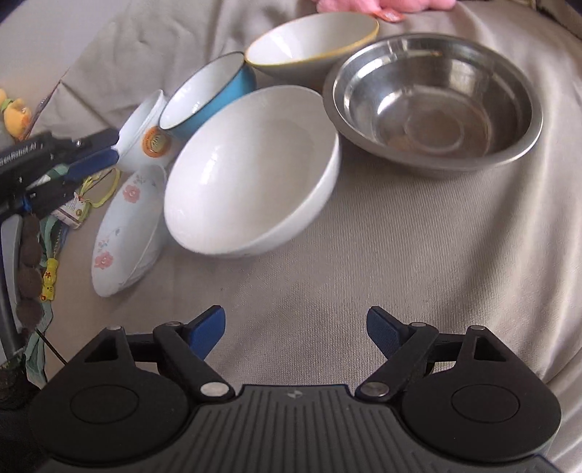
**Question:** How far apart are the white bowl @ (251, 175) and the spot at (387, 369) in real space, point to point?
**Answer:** Straight line: 223 mm.

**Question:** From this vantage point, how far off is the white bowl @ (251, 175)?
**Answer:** Roughly 253 mm.

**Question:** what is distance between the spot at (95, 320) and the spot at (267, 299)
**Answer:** ~357 mm

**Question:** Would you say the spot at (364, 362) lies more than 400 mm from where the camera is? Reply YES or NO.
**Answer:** NO

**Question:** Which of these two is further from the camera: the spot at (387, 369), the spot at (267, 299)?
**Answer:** That's the spot at (267, 299).

